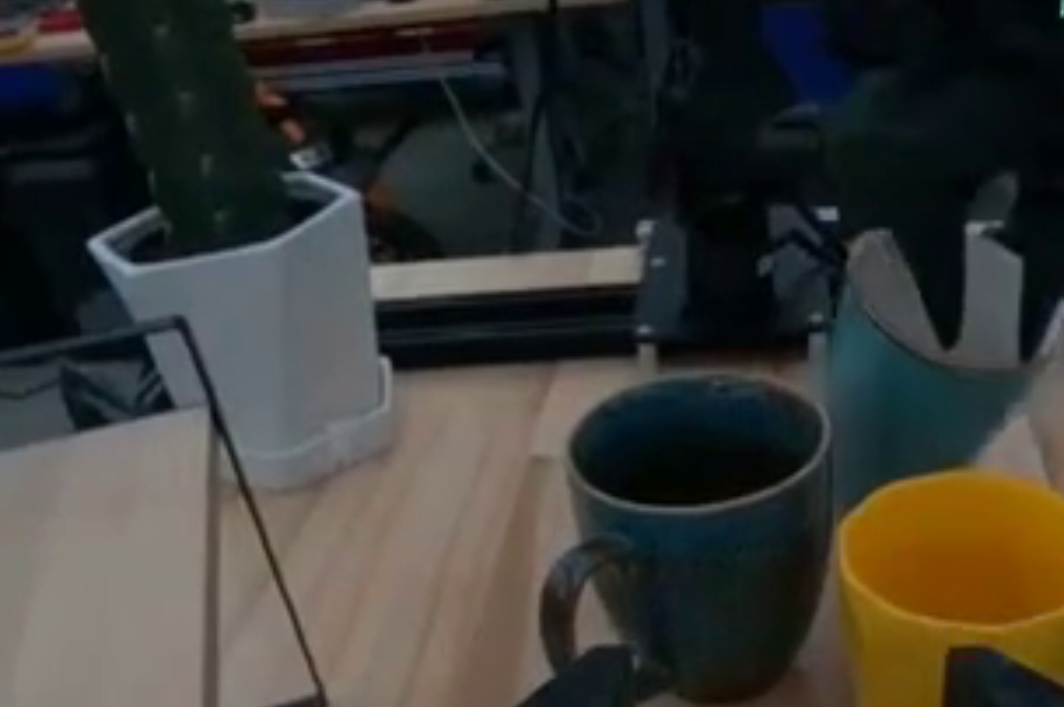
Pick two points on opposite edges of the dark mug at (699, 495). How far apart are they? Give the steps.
True size ≈ 12.7 cm
Edges: (664, 691), (721, 374)
Size in pixels = √((721 - 664)² + (691 - 374)²) = 322 px
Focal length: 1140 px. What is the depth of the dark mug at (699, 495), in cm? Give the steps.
Depth = focal length · true size / size in pixels = 1140 · 12.7 / 322 = 45.0 cm
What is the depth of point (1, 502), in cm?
36.0
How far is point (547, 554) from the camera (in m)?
0.56
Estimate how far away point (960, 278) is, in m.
0.44
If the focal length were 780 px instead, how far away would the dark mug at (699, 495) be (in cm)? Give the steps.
Depth = focal length · true size / size in pixels = 780 · 12.7 / 322 = 30.8 cm
